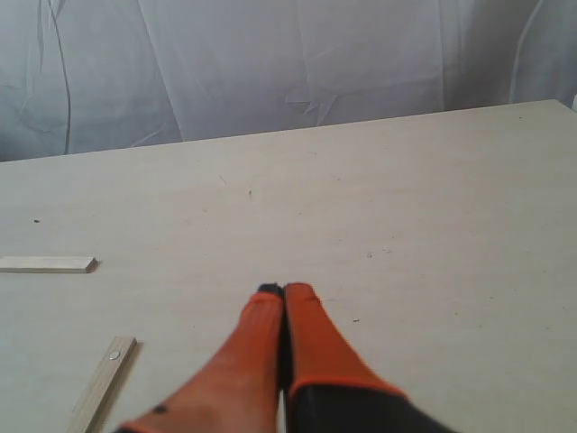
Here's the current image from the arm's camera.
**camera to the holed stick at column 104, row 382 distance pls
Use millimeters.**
The camera is 345mm from the holed stick at column 104, row 382.

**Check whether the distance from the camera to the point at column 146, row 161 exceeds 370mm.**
Yep.

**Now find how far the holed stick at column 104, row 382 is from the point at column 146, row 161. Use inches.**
I get 16.0in.

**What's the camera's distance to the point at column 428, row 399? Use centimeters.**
Roughly 29.8cm.

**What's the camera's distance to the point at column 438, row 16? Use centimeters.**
The point at column 438, row 16 sits about 69.0cm away.

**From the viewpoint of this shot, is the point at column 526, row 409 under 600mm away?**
Yep.

